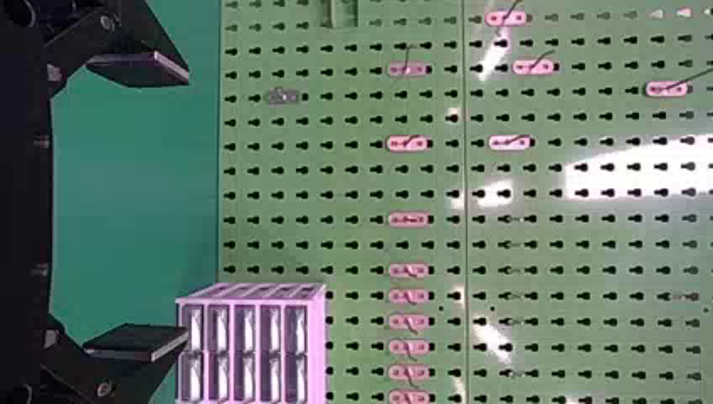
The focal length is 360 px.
Judging by eye, the spot at pixel (325, 349) is 28.1 inches from the camera.
Measured point to point, the spot at pixel (538, 133) and the spot at pixel (609, 381) are 19.4 inches apart.
The 3D distance between the spot at pixel (611, 19) and the spot at pixel (222, 125) comes to 31.4 inches.
From the lens, the spot at pixel (609, 381) is about 27.0 inches away.
